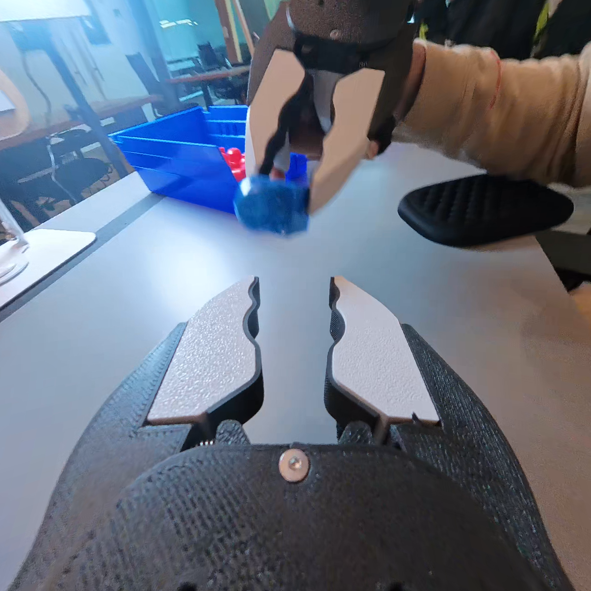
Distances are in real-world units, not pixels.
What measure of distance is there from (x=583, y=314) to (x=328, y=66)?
11.34 inches

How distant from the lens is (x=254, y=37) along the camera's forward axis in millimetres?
824

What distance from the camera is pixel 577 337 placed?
0.191 meters

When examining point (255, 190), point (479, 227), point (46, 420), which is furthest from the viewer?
point (479, 227)

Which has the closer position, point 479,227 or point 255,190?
point 255,190

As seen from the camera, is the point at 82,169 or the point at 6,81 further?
the point at 82,169

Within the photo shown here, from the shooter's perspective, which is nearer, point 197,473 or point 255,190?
point 197,473

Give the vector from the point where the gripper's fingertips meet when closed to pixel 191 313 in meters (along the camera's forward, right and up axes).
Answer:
(0.112, -0.107, -0.027)

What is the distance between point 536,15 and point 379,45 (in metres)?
0.973

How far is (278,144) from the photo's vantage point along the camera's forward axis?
166 mm

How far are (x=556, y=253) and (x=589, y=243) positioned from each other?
0.061 metres

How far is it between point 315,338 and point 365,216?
212 millimetres

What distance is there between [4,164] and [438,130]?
220.2cm

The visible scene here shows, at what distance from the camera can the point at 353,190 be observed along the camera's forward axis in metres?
0.408

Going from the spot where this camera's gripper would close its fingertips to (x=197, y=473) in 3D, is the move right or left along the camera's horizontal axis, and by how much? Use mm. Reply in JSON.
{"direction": "left", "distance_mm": 19}

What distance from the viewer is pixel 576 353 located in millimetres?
183

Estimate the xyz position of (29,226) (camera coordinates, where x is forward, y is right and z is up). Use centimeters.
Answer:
(150.5, -161.6, 41.8)

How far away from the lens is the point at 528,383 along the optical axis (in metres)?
0.173

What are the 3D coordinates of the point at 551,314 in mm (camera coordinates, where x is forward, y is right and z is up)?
(208, 214, -16)

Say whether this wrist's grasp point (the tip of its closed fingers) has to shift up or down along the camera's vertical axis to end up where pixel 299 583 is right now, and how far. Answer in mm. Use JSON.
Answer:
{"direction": "down", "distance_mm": 51}

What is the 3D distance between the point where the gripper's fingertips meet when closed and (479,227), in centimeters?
24.7

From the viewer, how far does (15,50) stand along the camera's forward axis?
2840mm

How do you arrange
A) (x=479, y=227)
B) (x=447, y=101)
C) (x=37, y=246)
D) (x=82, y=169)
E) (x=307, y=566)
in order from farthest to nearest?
(x=82, y=169) > (x=37, y=246) > (x=479, y=227) > (x=447, y=101) > (x=307, y=566)

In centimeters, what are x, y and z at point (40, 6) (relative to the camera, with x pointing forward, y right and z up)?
(43.9, -45.2, 51.2)

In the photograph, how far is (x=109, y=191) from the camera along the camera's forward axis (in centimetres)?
53.3

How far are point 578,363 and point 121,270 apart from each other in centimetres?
46.2

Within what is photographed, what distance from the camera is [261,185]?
0.134 meters
